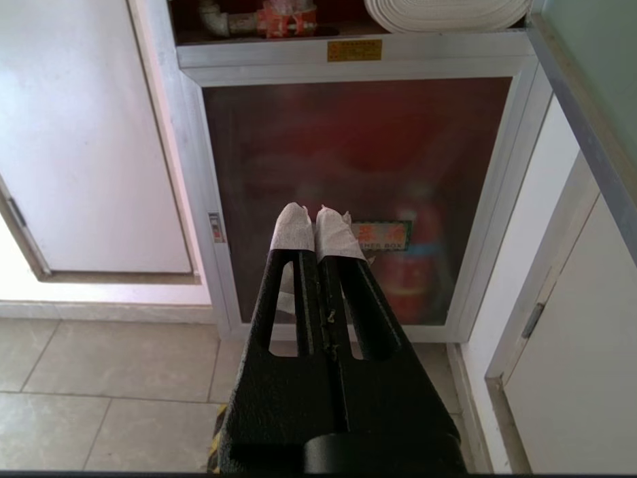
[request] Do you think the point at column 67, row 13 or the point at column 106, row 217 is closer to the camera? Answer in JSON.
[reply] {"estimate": "point at column 67, row 13"}
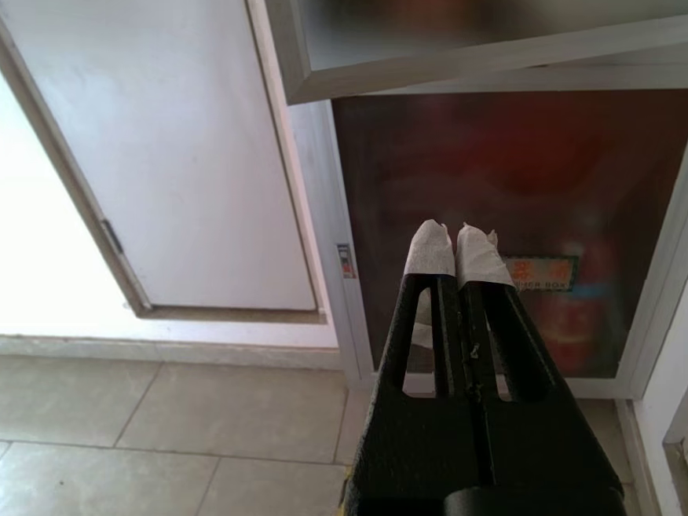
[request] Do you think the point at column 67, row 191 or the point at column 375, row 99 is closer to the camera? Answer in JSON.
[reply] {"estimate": "point at column 375, row 99"}
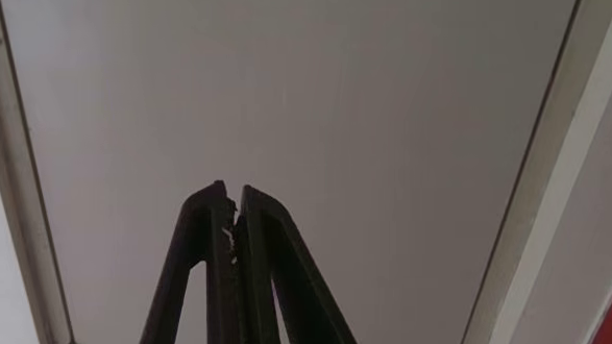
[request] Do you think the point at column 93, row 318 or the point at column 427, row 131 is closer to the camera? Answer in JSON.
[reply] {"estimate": "point at column 427, row 131"}
